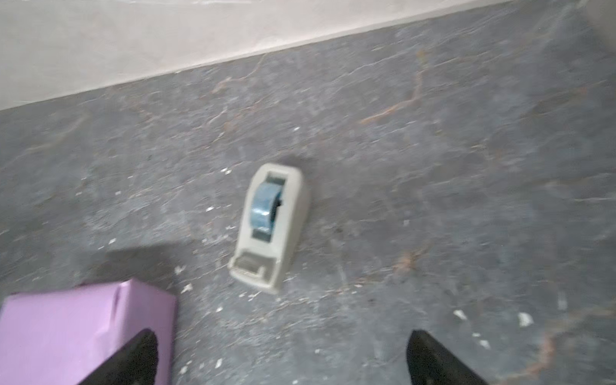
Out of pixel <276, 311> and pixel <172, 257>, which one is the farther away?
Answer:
pixel <172, 257>
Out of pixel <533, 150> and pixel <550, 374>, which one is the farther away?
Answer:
pixel <533, 150>
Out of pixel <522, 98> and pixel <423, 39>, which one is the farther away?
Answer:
pixel <423, 39>
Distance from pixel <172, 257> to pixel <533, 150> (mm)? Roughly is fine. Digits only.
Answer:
409
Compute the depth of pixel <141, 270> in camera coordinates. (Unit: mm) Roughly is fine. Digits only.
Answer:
289
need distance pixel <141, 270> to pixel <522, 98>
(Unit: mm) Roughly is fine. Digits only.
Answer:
482
